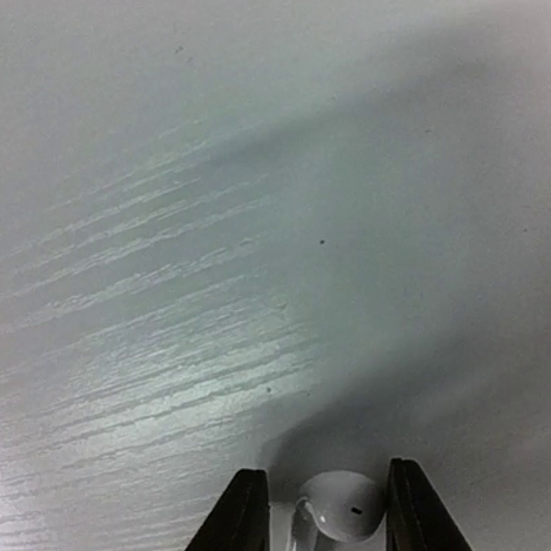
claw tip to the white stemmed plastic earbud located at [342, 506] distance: 0.006 m.
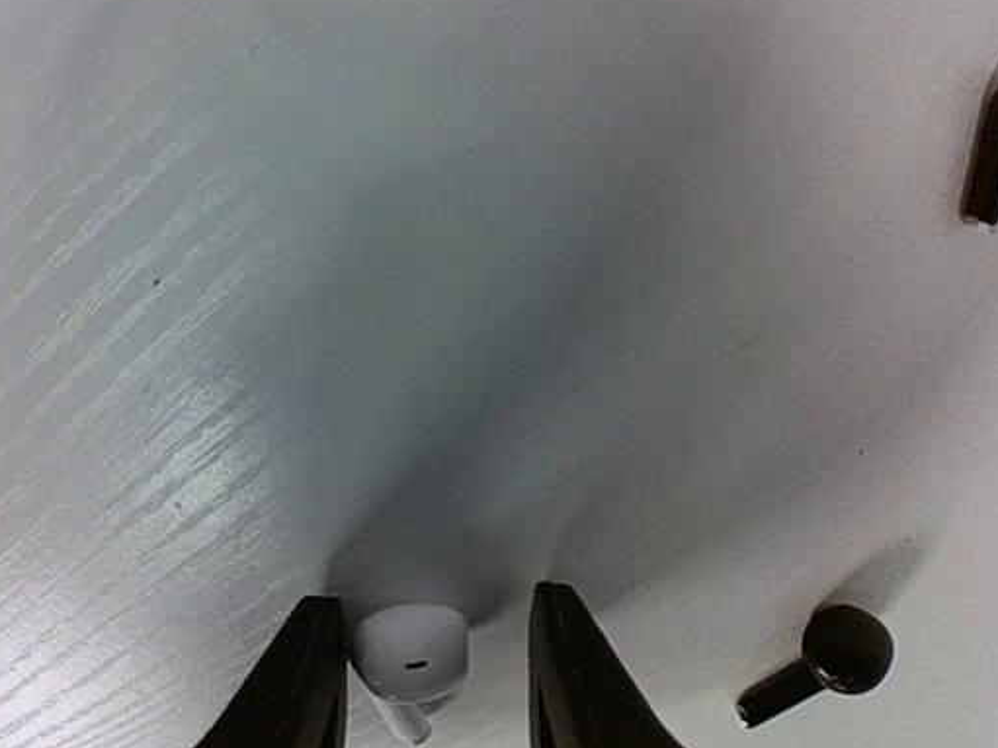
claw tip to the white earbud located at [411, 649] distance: 0.006 m.
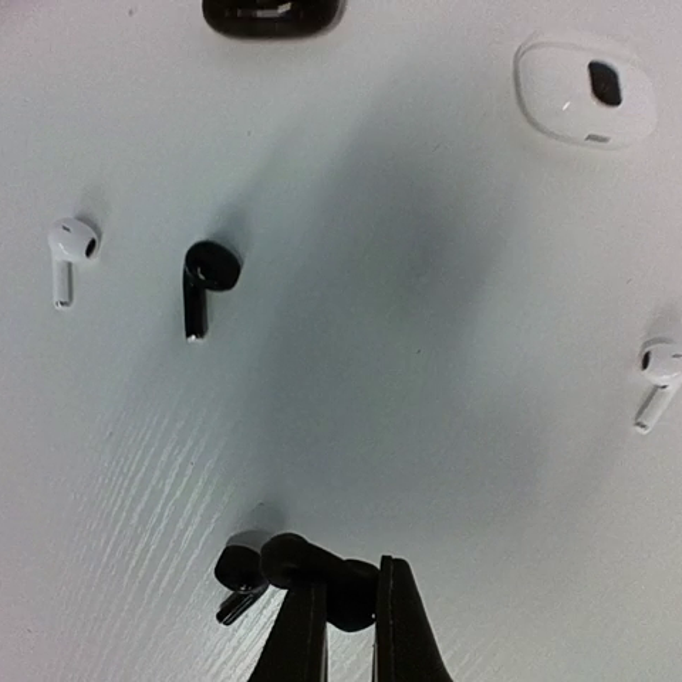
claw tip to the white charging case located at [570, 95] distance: 0.163 m.
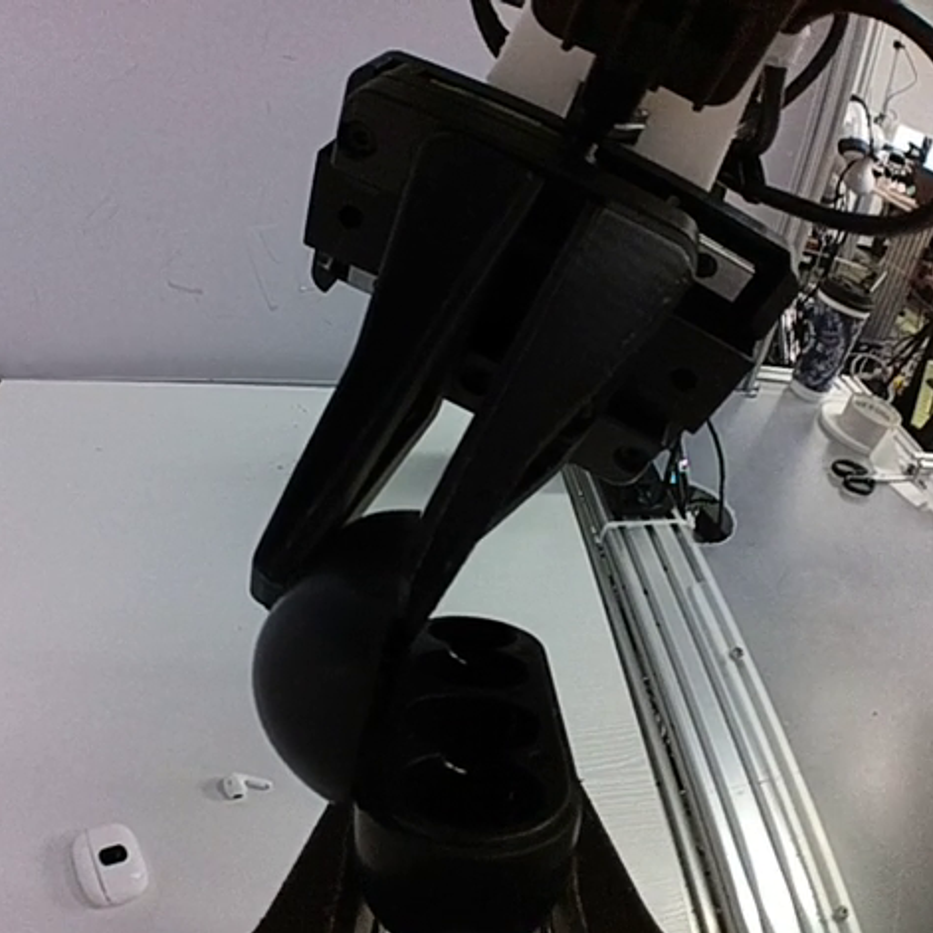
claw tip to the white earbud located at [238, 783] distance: 0.383 m.
